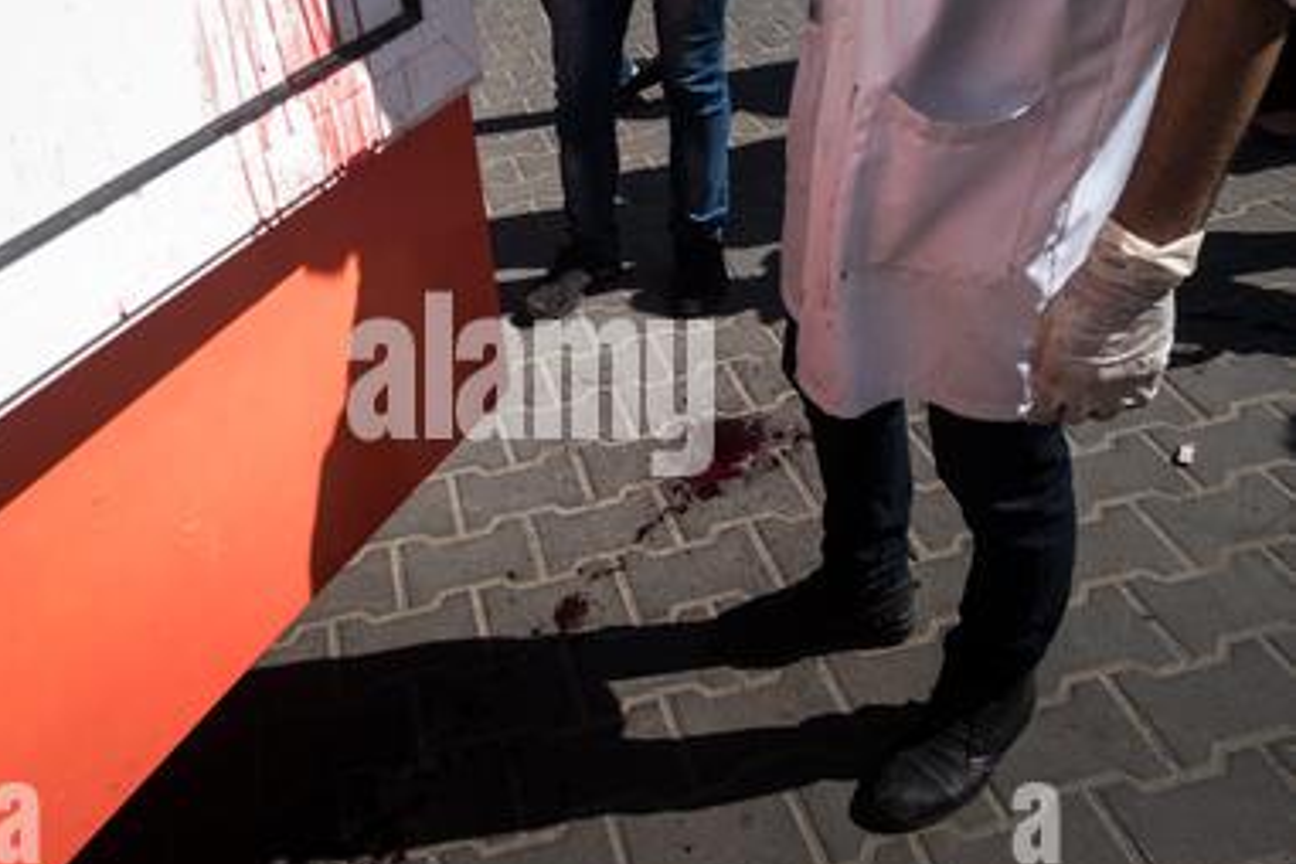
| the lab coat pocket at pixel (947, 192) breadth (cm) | 16.8 |
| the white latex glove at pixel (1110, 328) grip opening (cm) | 9.3 |
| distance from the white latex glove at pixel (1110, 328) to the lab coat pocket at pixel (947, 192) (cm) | 16.5 |
